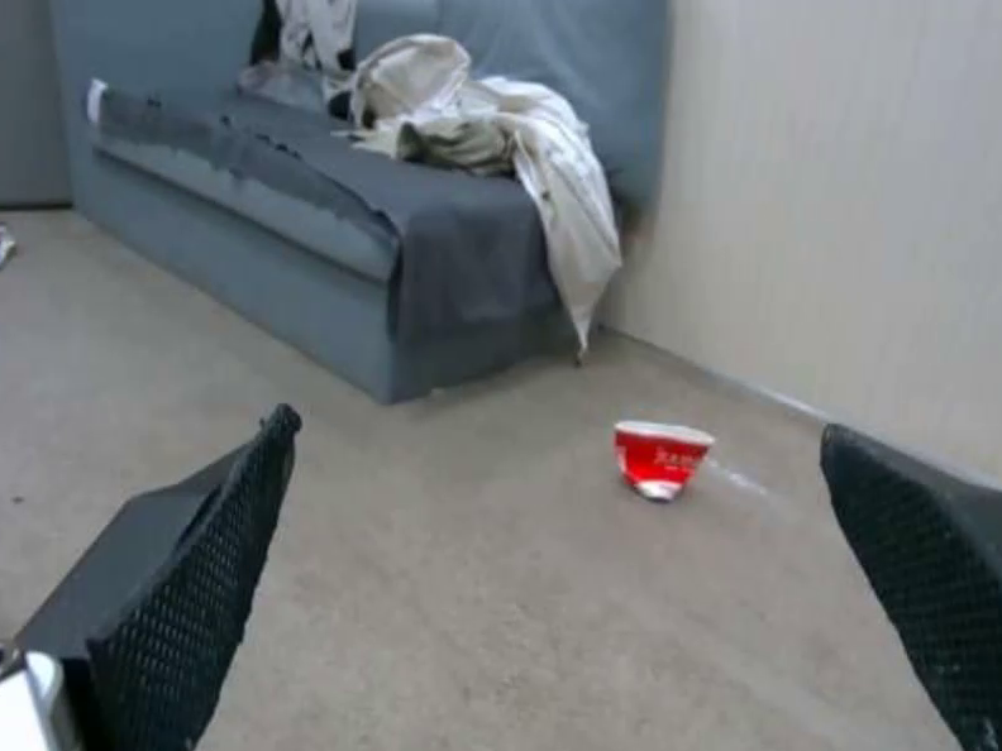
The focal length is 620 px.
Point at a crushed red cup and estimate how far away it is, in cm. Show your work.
Location: (662, 458)
Opposite edges: (617, 457), (699, 466)
Size in the image = √((699 - 617)² + (466 - 457)²) = 82 px
Real size ≈ 12.7 cm
Depth = focal length × real size / size in the image = 620 × 12.7 / 82 = 96.0 cm
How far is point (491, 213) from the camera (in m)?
1.092
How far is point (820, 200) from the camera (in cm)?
126.3
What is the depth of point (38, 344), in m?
1.106
